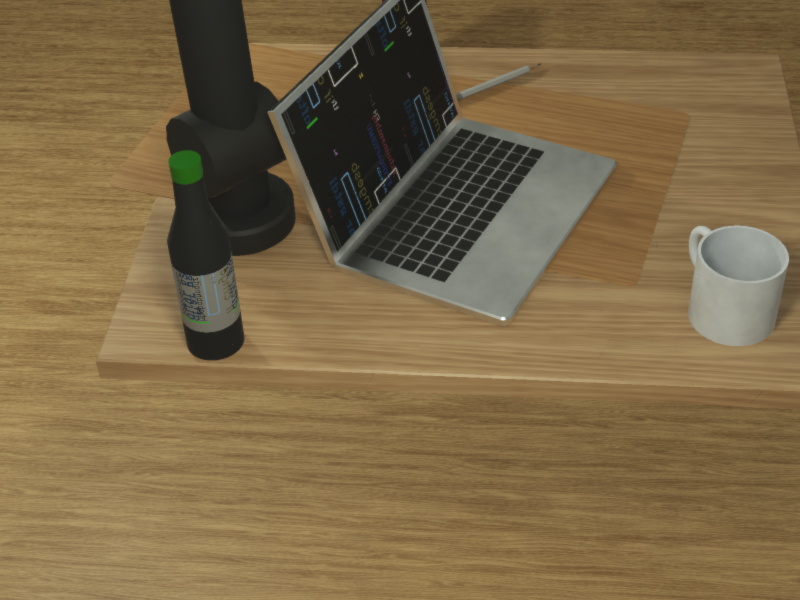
- What's the range from the camera to the laptop at x=427, y=174 in m? Tell me briefly.
- Maybe 1.56 m.
- Estimate how far from the lens the mug at x=733, y=300 is. In m, please. Tell me briefly.
- The depth is 1.31 m.
- how far between the bottle at x=202, y=265 and the mug at x=733, y=300
In m, please. Tell me briefly.
- ~0.52 m
- Say how far the pencil at x=495, y=82 is from the laptop at x=427, y=174. In m, please. Tell me briefly.
- Approximately 0.22 m.
- how far away is the pencil at x=495, y=82 from the camera in this shot
In m, please. Tell me briefly.
- 1.71 m, roughly.
- Could you check which is nearer to the camera, the bottle at x=202, y=265 or pixel x=521, y=200? Tell me briefly.
- That would be the bottle at x=202, y=265.
- does pixel x=313, y=197 sit closer to the lens than pixel x=213, y=405 does
(yes/no)
- Yes.
- Depth reading at pixel x=282, y=85 in m? Tell me briefly.
- Looks like 1.74 m.
